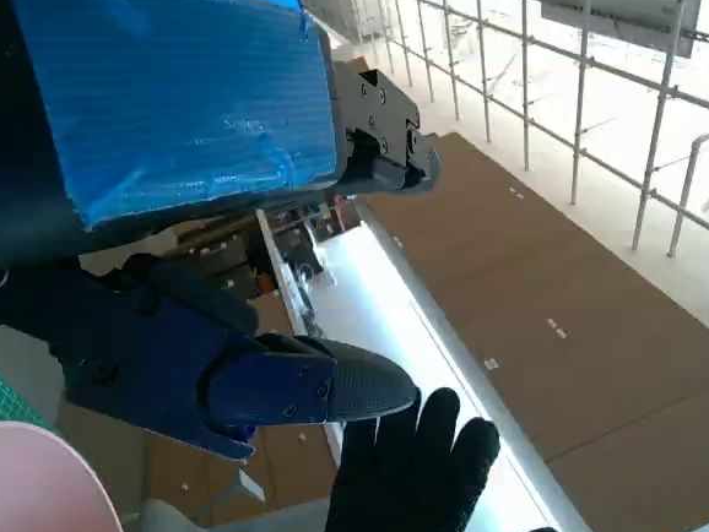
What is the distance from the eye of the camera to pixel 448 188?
3120mm

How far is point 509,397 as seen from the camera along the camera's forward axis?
1.96 meters

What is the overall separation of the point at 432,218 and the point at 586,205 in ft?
3.37

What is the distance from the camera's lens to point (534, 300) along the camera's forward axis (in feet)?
7.51

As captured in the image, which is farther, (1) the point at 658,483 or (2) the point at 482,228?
(2) the point at 482,228

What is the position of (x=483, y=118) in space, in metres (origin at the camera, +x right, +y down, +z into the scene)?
(1.075, -1.229, 4.028)

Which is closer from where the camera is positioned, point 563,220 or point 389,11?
point 563,220

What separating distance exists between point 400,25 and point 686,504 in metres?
4.53

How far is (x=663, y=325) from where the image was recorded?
202.4cm

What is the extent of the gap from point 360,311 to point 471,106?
2305 mm

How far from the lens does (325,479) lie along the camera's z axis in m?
1.82

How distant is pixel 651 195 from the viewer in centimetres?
278.9

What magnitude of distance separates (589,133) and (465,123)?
118.7 cm

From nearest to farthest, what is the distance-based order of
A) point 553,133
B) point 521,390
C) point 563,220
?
point 521,390
point 563,220
point 553,133

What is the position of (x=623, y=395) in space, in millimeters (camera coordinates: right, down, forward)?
(1031, 496, 1840)

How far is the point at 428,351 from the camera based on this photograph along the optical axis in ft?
8.29

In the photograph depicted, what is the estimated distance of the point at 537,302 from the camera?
2.28m

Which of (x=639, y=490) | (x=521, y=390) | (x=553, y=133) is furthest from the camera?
(x=553, y=133)

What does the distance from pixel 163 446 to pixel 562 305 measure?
6.217 ft

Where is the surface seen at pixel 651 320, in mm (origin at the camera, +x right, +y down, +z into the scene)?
(1269, 234, 2057)

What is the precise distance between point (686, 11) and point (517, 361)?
190.8cm

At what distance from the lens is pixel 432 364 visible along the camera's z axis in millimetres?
2463

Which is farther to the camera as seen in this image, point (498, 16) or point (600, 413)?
point (498, 16)
